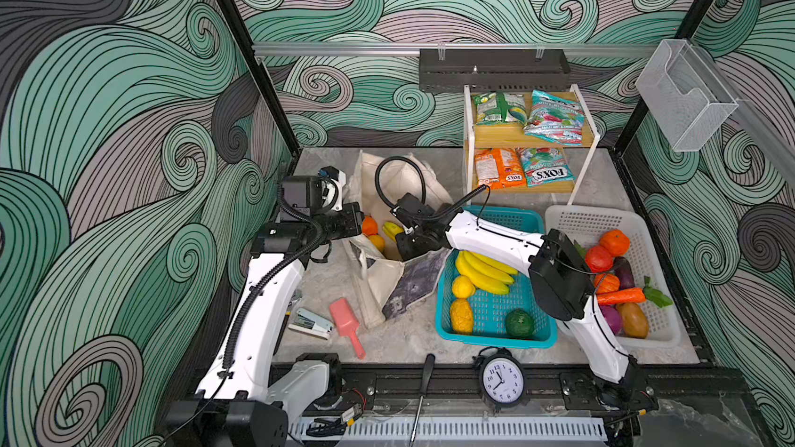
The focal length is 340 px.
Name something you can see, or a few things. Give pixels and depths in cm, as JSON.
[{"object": "green yellow snack bag", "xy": [496, 107], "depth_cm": 79.8}, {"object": "brown potato", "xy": [635, 323], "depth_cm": 79.7}, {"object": "yellow lemon", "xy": [462, 287], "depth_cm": 86.0}, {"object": "pink plastic scoop", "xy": [347, 320], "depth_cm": 83.0}, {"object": "black handled screwdriver", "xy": [430, 358], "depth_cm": 78.0}, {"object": "green Fox's candy bag", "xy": [541, 165], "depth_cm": 93.3}]
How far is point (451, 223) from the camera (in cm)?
65.3
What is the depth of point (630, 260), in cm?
91.9
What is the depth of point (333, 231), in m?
0.64
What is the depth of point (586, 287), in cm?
57.7
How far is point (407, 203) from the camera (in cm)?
72.1
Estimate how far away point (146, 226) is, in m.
0.66
